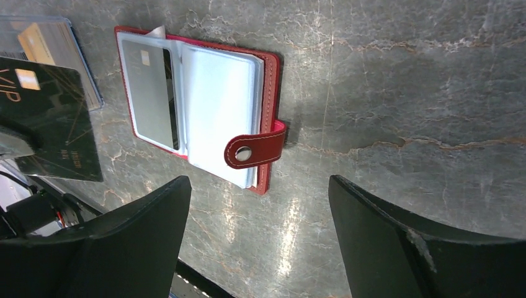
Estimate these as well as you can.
does the red card holder at pixel <263, 143> fall within 10 mm of gripper tips
[a] Yes
[b] No
=> [b] No
How much reach is still needed along the approach axis to get level with the black card at pixel <43, 102>?
[a] 9 mm
[b] 17 mm
[c] 35 mm
=> [c] 35 mm
Looking at the image, how far left or right of the fingertips is the black card at pixel <43, 102>?
[a] 123 mm left
[b] 123 mm right
=> [a] 123 mm left
